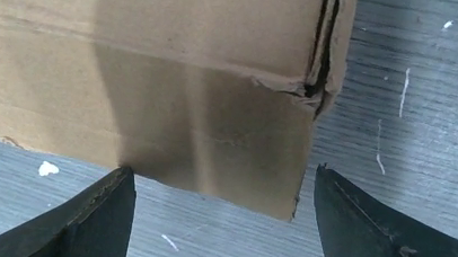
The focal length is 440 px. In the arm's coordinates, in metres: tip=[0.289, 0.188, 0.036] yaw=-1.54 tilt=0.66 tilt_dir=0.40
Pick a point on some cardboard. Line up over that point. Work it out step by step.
Cardboard: pixel (139, 7)
Going straight down, the gripper lands at: (221, 175)
Error right in the picture ≈ -0.005 m
Error up in the picture ≈ 0.055 m
Picture right, in the arm's axes = (cos(yaw), sin(yaw)) = (cos(-1.54), sin(-1.54)) = (0.031, -1.000)
Picture up, in the arm's axes = (-sin(yaw), cos(yaw)) = (1.000, 0.031)
Move = error right · picture right + error up · picture up = -0.005 · (0.031, -1.000) + 0.055 · (1.000, 0.031) = (0.055, 0.007) m
New position = tip + move = (0.289, 0.188) + (0.055, 0.007) = (0.344, 0.195) m
Distance to move = √(0.055² + 0.007²) = 0.055 m
Already lined up (within 0.02 m)? 0.055 ≥ 0.02, so no
